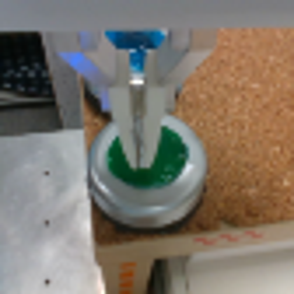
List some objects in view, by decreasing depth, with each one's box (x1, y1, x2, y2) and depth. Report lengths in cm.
black keyboard: [0, 32, 52, 102]; 177.6 cm
silver metal plate: [0, 130, 105, 294]; 70.1 cm
silver metal tin: [88, 116, 206, 228]; 19.2 cm

